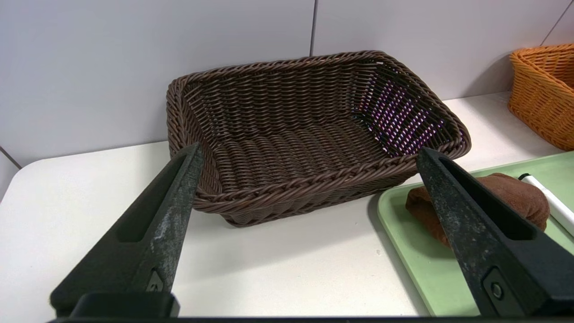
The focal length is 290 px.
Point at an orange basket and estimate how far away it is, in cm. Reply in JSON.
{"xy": [545, 80], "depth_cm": 40.5}
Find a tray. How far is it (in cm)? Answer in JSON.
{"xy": [448, 268], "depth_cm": 30.0}
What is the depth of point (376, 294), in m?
0.282
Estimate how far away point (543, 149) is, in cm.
43.2
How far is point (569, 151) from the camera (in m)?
0.428
